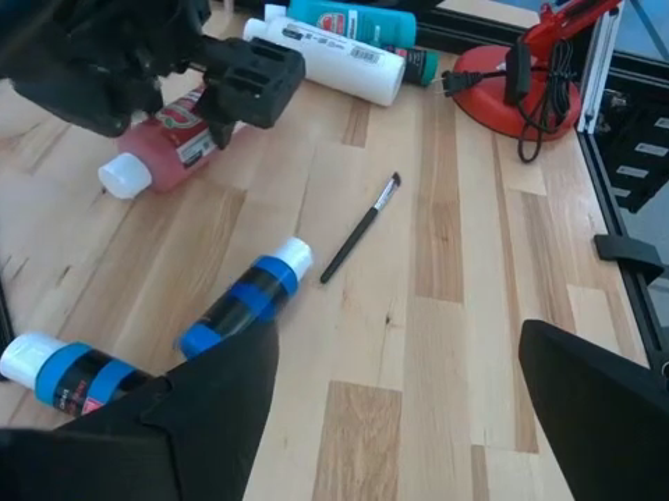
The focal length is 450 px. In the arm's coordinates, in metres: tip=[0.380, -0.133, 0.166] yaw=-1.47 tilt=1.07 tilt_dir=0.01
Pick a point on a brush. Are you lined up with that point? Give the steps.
Brush: at (358, 230)
Going straight down, the gripper lands at: (331, 499)
Error right in the image ≈ 0.009 m
Error up in the image ≈ 0.186 m
Image right, in the arm's axes = (cos(yaw), sin(yaw)) = (cos(-1.47), sin(-1.47)) = (0.101, -0.995)
Image up, in the arm's axes = (-sin(yaw), cos(yaw)) = (0.995, 0.101)
Move = error right * image right + error up * image up = 0.009 * (0.101, -0.995) + 0.186 * (0.995, 0.101) = (0.186, 0.010) m
Target = tip + move = (0.380, -0.133) + (0.186, 0.010) = (0.566, -0.123) m
Length of the move = sqrt(0.186^2 + 0.010^2) = 0.186 m
Lined up (within 0.02 m)? 0.186 >= 0.02, so no
